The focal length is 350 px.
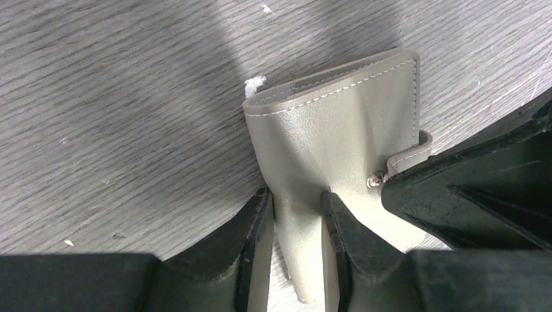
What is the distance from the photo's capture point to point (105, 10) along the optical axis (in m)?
0.104

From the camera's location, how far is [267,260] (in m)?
0.130

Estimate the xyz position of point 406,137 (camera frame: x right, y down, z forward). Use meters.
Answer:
(0.057, -0.008, 0.149)

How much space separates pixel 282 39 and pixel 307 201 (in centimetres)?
6.3

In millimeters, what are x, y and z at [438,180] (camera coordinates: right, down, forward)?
(57, 9, 119)

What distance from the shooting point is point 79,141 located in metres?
0.114

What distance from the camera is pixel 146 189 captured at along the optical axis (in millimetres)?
129

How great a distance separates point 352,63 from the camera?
0.142 meters

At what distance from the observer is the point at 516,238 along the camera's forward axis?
104 mm

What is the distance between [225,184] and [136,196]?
0.107ft

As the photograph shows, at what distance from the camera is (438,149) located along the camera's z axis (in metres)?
0.192

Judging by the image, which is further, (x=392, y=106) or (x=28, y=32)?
(x=392, y=106)

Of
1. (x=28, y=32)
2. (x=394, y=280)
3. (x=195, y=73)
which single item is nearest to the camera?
(x=394, y=280)

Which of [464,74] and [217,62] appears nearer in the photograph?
[217,62]

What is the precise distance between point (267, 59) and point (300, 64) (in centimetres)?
1.4

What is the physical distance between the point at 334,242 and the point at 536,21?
0.634ft

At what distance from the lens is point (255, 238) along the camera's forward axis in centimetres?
9.7

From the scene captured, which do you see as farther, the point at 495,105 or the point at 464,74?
the point at 495,105

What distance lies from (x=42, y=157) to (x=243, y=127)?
0.211 ft

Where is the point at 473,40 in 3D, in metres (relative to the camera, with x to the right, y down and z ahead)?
(0.101, -0.059, 0.172)

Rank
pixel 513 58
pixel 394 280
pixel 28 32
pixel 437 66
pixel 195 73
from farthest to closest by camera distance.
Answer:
pixel 513 58 > pixel 437 66 > pixel 195 73 > pixel 28 32 > pixel 394 280

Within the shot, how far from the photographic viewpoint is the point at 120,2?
0.105 meters

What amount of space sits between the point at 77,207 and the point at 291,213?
0.248 feet
